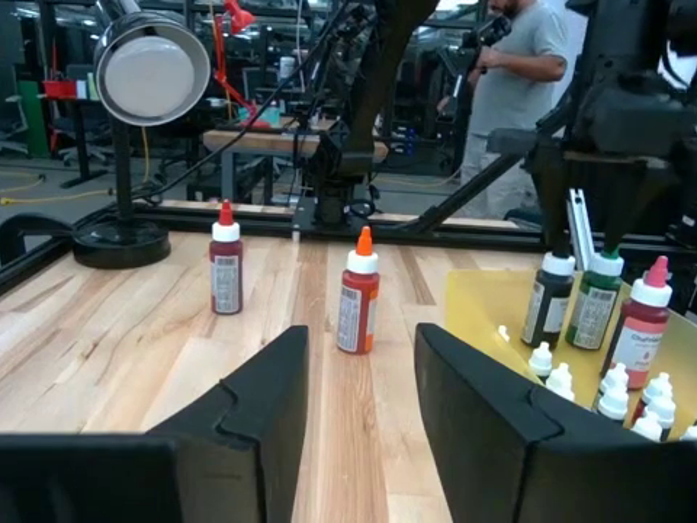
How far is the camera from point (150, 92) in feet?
1.672

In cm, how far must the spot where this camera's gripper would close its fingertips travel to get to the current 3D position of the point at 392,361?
34.3

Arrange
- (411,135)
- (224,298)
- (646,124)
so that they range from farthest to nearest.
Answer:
(411,135) > (224,298) > (646,124)

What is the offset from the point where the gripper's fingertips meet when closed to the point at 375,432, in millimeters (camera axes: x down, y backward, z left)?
(107, -240, -15)

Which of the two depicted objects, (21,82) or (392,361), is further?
(21,82)

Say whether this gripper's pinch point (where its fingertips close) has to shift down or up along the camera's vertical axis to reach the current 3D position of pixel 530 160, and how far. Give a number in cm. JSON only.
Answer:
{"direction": "up", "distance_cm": 10.7}

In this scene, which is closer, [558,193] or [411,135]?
[558,193]

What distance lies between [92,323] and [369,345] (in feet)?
0.911

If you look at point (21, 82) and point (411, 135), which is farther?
point (21, 82)

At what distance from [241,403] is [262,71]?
2.590 metres

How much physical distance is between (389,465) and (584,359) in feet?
0.843

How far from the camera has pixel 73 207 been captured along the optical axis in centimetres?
303.9

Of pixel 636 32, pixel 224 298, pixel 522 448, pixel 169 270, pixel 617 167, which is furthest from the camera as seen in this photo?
pixel 169 270

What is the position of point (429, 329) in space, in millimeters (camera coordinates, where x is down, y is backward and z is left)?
(15, -104, -18)

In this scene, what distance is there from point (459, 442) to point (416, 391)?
13.10 inches

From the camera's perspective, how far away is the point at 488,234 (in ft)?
2.705

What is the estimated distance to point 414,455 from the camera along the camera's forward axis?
0.331 metres

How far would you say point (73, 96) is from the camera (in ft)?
10.249

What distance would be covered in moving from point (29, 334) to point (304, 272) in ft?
1.051

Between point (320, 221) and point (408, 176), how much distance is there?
2.710 metres

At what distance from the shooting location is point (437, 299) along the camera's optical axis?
22.89 inches

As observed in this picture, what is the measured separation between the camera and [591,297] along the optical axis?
477 millimetres

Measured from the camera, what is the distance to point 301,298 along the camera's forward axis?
0.551m

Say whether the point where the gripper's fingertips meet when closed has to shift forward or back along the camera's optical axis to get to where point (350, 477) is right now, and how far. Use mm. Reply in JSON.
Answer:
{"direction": "forward", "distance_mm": 197}

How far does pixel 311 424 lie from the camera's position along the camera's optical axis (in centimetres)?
34.9

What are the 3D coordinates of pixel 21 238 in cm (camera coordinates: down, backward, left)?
(-3.0, -60.9, 44.4)

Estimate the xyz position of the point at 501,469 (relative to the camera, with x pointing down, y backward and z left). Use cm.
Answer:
(3.0, -6.7, -2.2)
